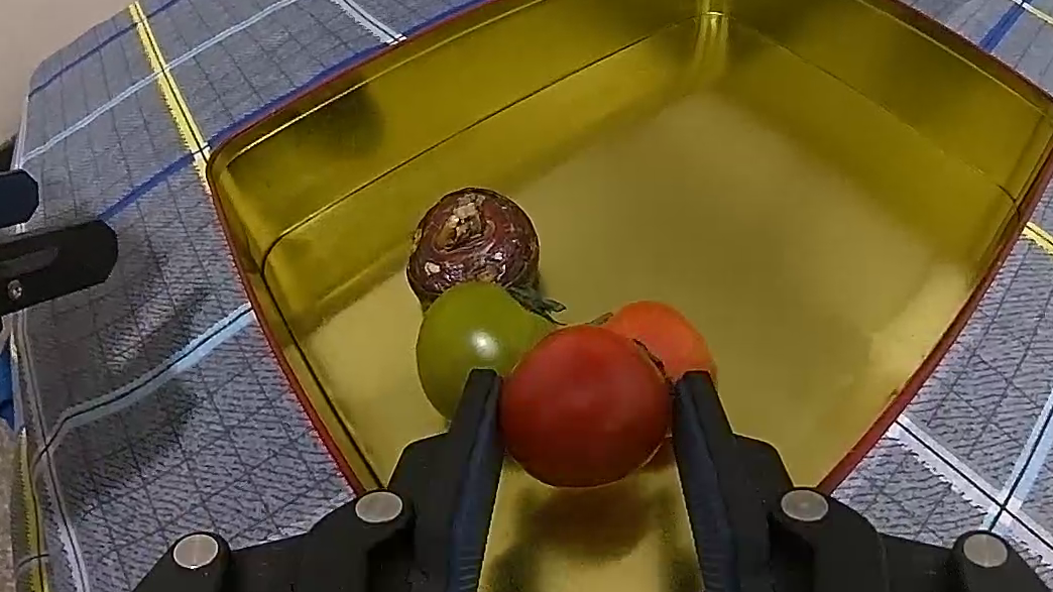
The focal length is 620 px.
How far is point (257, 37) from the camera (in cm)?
29.8
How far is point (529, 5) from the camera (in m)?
0.214
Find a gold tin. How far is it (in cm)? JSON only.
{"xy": [883, 49], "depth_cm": 22.2}
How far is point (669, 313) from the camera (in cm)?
14.8
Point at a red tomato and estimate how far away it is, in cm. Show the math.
Pixel: (585, 404)
Opposite edges: (501, 406), (671, 406)
Apparent size = 671 − 501 = 170 px
True size ≈ 3.0 cm
Depth = focal length × true size / apparent size = 620 × 3.0 / 170 = 10.9 cm
